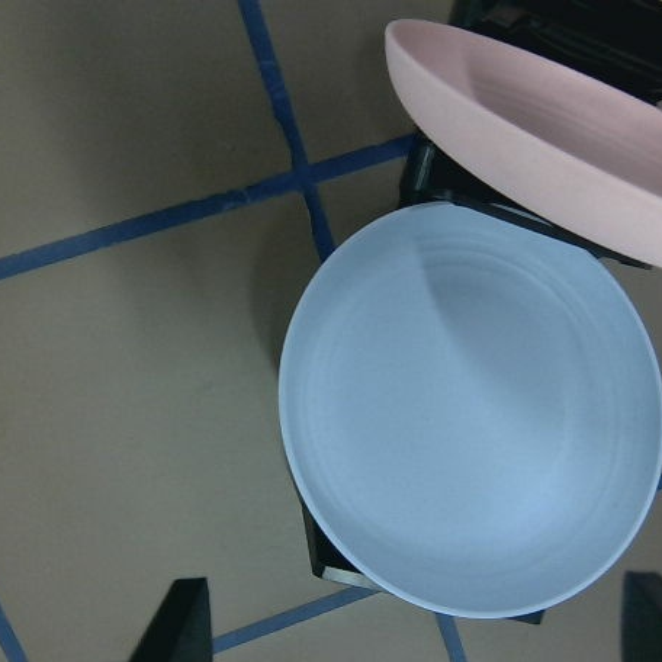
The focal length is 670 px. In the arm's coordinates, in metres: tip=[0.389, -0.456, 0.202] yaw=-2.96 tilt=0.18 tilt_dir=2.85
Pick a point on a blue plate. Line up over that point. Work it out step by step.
Blue plate: pixel (471, 434)
Where the gripper would land: (324, 397)
Gap right in the picture ≈ 0.079 m
Gap up in the picture ≈ -0.025 m
Picture right, in the arm's axes = (cos(yaw), sin(yaw)) = (cos(-2.96), sin(-2.96)) = (-0.984, -0.181)
Picture up, in the arm's axes = (-sin(yaw), cos(yaw)) = (0.181, -0.984)
Move = gap right * picture right + gap up * picture up = 0.079 * (-0.984, -0.181) + (-0.025) * (0.181, -0.984) = (-0.082, 0.010) m
Goal = tip + move = (0.389, -0.456) + (-0.082, 0.010) = (0.307, -0.446) m
Distance to move = sqrt((-0.082)^2 + 0.010^2) = 0.083 m
Lined up before moving (within 0.02 m)? 0.083 >= 0.02, so no
